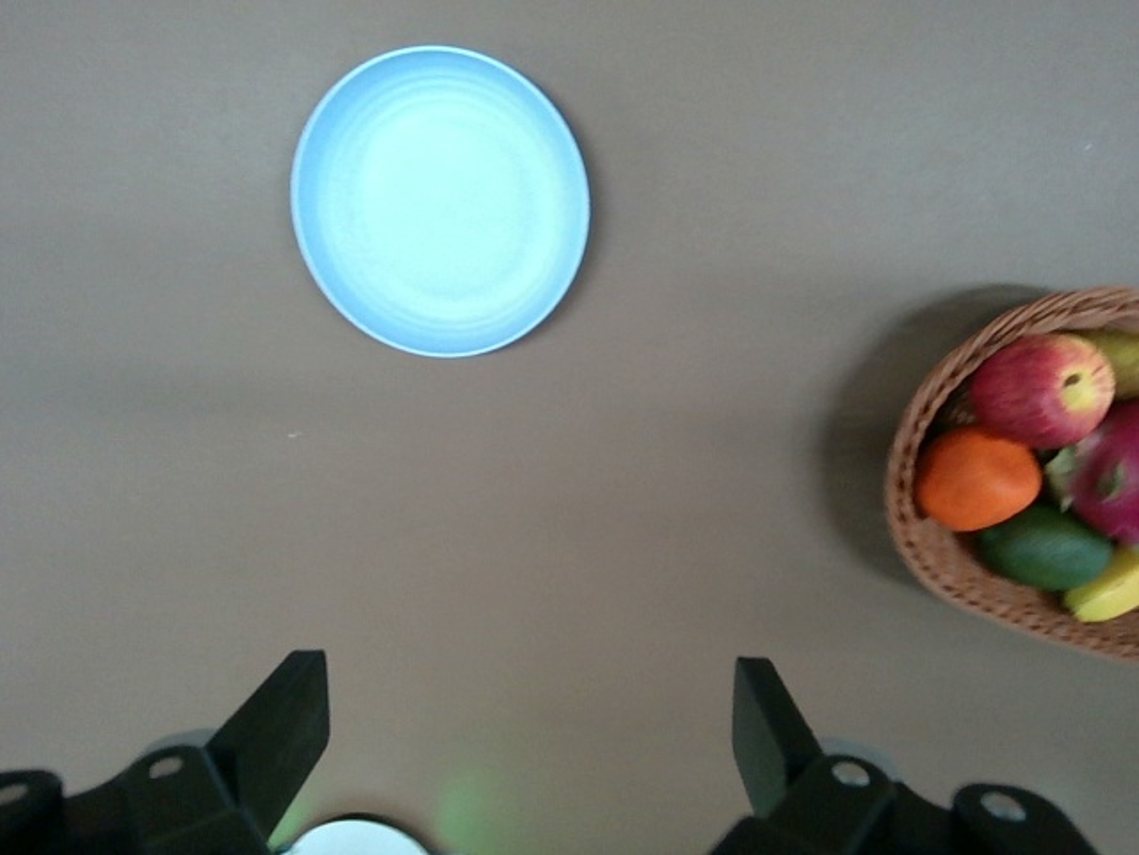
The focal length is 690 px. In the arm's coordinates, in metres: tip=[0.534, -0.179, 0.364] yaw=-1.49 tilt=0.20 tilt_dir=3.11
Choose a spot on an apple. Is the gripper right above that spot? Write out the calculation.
Apple: pixel (1042, 387)
Spot straight below the gripper: (572, 378)
Gap right in the picture ≈ 0.283 m
Gap up in the picture ≈ 0.014 m
Picture right, in the arm's axes = (cos(yaw), sin(yaw)) = (cos(-1.49), sin(-1.49)) = (0.081, -0.997)
Picture up, in the arm's axes = (-sin(yaw), cos(yaw)) = (0.997, 0.081)
Move = gap right * picture right + gap up * picture up = 0.283 * (0.081, -0.997) + 0.014 * (0.997, 0.081) = (0.037, -0.281) m
Target = tip + move = (0.534, -0.179) + (0.037, -0.281) = (0.571, -0.460) m
Distance to move = sqrt(0.037^2 + (-0.281)^2) = 0.283 m
Lined up (within 0.02 m)? 0.283 >= 0.02, so no
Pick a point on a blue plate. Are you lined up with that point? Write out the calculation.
Blue plate: pixel (440, 200)
Spot straight below the gripper: (572, 378)
Gap right in the picture ≈ -0.088 m
Gap up in the picture ≈ 0.129 m
Picture right, in the arm's axes = (cos(yaw), sin(yaw)) = (cos(-1.49), sin(-1.49)) = (0.081, -0.997)
Picture up, in the arm's axes = (-sin(yaw), cos(yaw)) = (0.997, 0.081)
Move = gap right * picture right + gap up * picture up = -0.088 * (0.081, -0.997) + 0.129 * (0.997, 0.081) = (0.121, 0.098) m
Target = tip + move = (0.534, -0.179) + (0.121, 0.098) = (0.655, -0.081) m
Distance to move = sqrt(0.121^2 + 0.098^2) = 0.156 m
Lined up (within 0.02 m)? 0.156 >= 0.02, so no
